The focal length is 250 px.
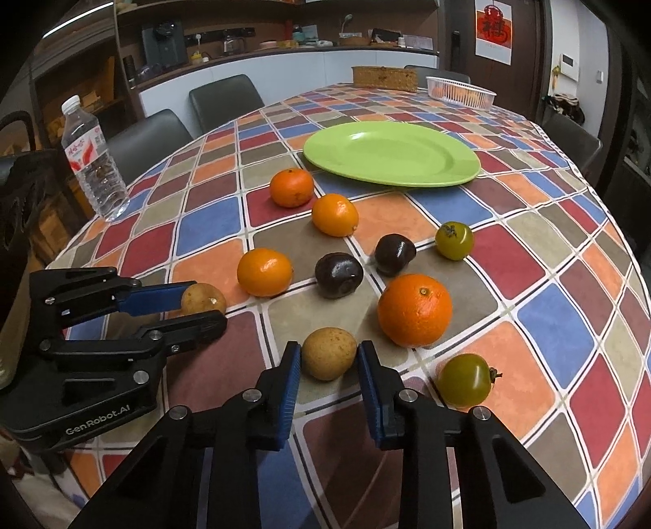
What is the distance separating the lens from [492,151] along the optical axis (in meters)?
0.319

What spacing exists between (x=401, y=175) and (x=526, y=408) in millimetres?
228

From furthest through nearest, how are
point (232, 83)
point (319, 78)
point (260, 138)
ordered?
point (319, 78) > point (232, 83) > point (260, 138)

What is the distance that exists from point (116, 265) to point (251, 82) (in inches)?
48.11

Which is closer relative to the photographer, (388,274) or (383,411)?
(383,411)

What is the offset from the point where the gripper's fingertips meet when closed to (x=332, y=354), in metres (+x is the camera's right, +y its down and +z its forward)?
(0.000, -0.003, -0.019)

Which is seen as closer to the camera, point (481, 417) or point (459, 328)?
point (481, 417)

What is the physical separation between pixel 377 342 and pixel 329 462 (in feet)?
0.228

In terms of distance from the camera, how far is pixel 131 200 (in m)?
0.306

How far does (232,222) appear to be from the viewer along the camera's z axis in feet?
0.713

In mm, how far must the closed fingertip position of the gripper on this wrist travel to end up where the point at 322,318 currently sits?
24

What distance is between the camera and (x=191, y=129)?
2.736 ft

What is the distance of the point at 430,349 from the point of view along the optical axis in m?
0.129

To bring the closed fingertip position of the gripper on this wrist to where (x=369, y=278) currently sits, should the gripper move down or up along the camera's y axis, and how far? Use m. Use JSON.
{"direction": "up", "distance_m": 0.038}

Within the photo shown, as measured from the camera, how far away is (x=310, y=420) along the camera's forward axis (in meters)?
0.110

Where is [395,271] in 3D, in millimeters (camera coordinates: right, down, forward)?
(42, -6, 154)

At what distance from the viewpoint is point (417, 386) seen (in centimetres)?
11.6

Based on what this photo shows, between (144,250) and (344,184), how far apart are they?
0.724ft

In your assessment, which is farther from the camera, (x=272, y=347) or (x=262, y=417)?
(x=272, y=347)

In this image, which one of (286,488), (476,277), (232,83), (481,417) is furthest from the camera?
(232,83)

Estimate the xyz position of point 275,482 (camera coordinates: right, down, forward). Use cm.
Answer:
(-2.6, 9.6, 8.9)

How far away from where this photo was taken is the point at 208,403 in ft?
0.381

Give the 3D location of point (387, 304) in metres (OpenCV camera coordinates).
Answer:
(0.029, 0.012, 0.122)

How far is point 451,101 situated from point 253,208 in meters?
0.790

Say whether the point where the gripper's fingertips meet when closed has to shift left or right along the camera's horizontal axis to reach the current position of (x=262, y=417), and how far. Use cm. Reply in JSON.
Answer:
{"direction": "left", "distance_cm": 2.3}

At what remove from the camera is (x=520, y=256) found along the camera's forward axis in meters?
0.166

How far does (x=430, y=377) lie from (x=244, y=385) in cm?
10.0
